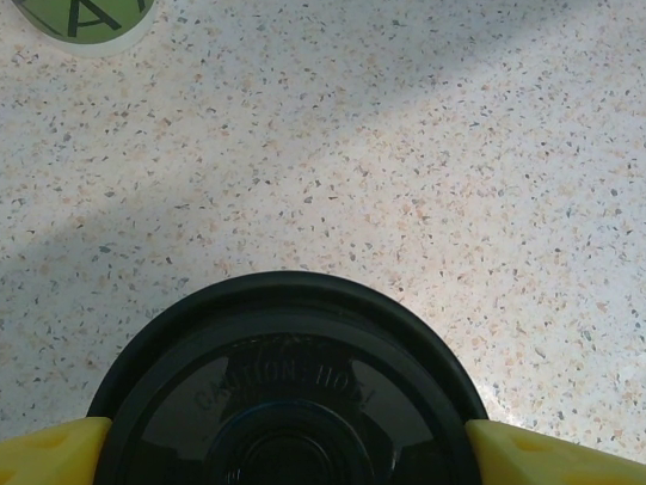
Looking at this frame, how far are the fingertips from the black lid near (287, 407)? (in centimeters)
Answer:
About 1.3 cm.
